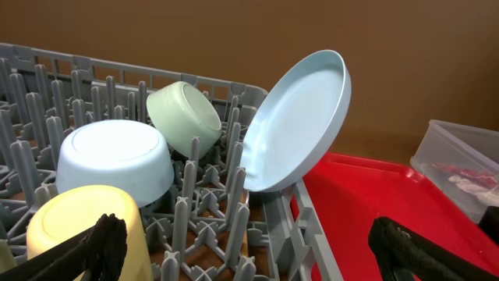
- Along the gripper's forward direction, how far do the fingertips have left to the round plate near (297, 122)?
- 0.234 meters.
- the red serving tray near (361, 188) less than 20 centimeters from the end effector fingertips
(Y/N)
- N.
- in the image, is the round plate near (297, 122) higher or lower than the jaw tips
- Higher.
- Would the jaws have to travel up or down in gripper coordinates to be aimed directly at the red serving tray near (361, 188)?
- Down.
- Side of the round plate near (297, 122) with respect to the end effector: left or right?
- Right.
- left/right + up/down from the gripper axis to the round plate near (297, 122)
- Right: 0.062 meters; down: 0.050 meters.
